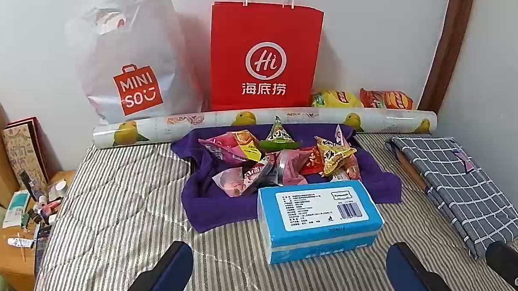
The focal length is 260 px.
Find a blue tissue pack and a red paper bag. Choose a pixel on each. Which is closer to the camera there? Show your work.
Blue tissue pack: at (323, 218), depth ≈ 32.5 cm
Red paper bag: at (264, 46), depth ≈ 48.4 cm
Compare the depths: 32.5 < 48.4
Closer: blue tissue pack
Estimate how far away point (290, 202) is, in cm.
33.9
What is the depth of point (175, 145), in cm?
49.4
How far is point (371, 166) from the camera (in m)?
0.48
